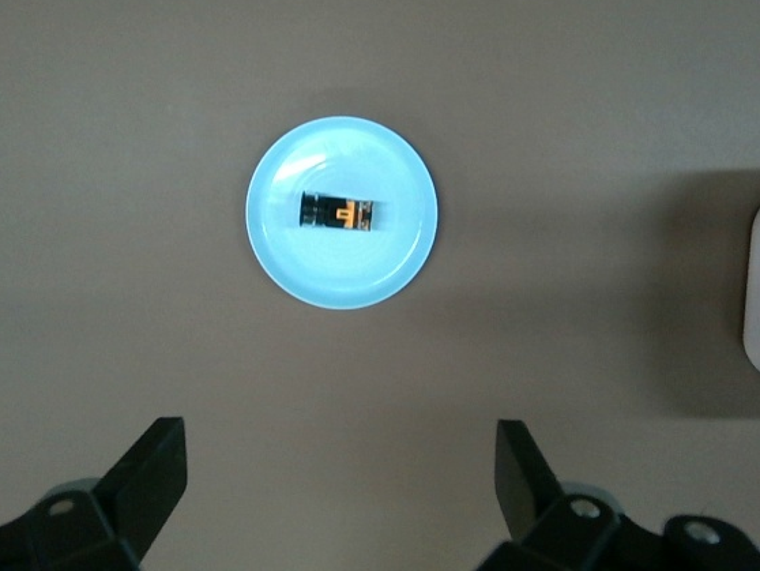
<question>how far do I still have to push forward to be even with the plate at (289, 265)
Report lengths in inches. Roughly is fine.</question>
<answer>Roughly 15 inches</answer>
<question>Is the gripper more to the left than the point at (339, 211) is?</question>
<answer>Nope</answer>
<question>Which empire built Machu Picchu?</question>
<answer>Machu Picchu was built by the Inca Empire.</answer>
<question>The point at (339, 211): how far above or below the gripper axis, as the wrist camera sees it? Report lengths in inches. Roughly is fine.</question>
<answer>Up by 3 inches</answer>
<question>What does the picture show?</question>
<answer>A small black and orange cylindrical object lies on a light blue plate on a plain greyish surface, with two dark gripper jaws at the bottom.</answer>
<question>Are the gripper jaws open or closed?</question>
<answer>Open, spread wide apart</answer>
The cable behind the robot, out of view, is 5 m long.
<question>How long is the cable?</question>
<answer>5 m</answer>
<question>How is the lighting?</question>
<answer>The scene is rather dim, with soft shadows on the surface and a bright glare on the plate.</answer>
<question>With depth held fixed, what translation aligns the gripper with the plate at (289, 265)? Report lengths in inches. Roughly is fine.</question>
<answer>Left by 3 inches; up by 1 inch</answer>
